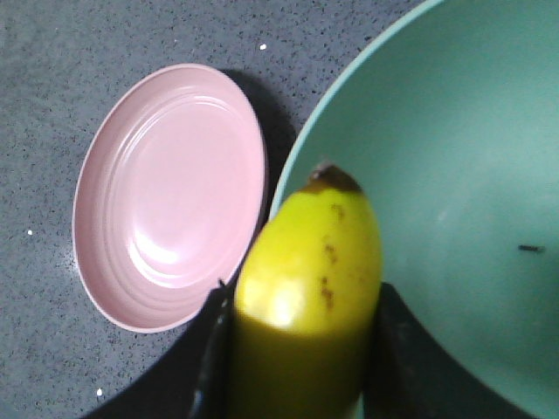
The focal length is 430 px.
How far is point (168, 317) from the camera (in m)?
0.29
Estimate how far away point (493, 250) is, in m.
0.20
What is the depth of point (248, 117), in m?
0.29
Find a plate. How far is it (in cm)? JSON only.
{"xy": [169, 191], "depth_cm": 34.3}
